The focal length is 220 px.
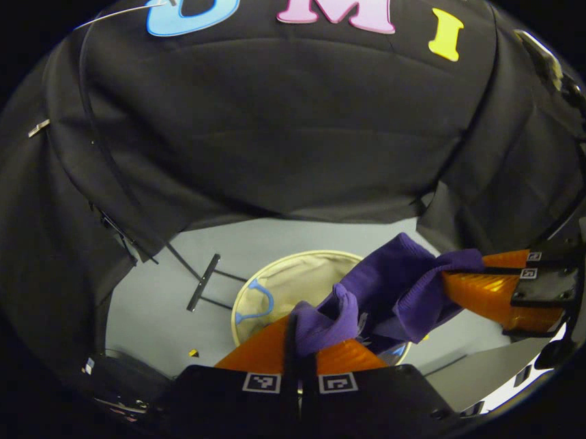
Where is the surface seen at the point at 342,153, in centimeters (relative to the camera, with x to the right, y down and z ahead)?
(16.4, -24.9, 68.1)

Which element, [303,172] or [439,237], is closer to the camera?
[303,172]

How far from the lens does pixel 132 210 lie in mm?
798

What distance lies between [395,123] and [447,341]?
103.4 centimetres

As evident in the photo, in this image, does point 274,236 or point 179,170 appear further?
point 274,236

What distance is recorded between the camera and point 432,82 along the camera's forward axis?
1.438 ft

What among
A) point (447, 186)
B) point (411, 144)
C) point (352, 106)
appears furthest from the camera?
point (447, 186)

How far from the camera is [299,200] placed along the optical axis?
859mm

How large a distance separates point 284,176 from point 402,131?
1.472 feet

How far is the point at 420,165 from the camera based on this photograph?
738 mm

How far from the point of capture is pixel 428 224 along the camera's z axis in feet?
3.214

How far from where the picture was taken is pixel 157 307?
816 millimetres

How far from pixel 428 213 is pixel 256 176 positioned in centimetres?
85.5

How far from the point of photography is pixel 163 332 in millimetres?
739

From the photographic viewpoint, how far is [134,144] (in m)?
0.564

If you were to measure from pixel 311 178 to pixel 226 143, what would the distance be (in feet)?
1.080

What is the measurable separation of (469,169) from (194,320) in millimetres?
1421

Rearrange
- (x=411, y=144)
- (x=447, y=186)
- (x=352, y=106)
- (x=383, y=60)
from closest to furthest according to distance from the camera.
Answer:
1. (x=383, y=60)
2. (x=352, y=106)
3. (x=411, y=144)
4. (x=447, y=186)

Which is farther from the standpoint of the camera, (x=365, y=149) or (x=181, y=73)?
(x=365, y=149)

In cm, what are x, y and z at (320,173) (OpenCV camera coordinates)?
(9.6, -18.5, 74.9)

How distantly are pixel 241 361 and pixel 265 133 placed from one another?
639 mm

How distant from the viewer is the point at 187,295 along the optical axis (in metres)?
0.845

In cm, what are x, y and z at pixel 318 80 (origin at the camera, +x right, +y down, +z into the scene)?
(6.2, -41.7, 46.2)
